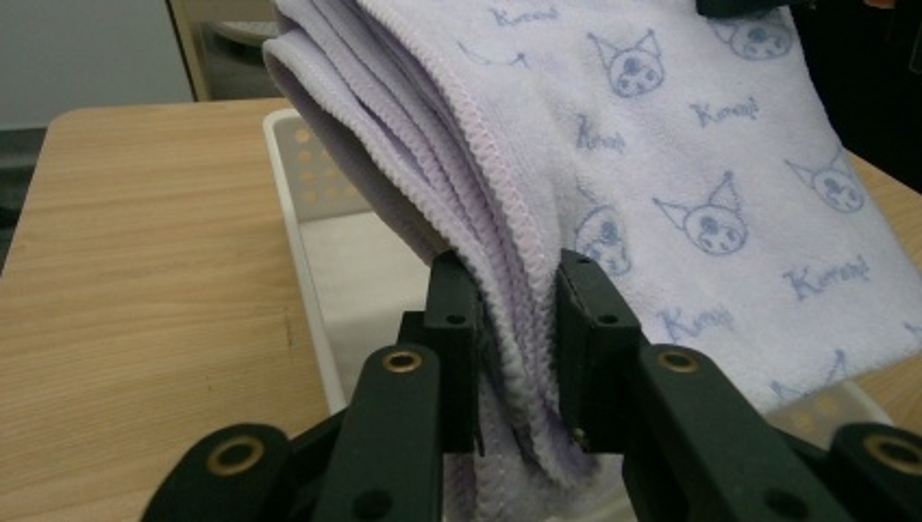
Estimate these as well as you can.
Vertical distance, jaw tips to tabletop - 15.4cm
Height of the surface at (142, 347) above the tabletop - 0.0cm
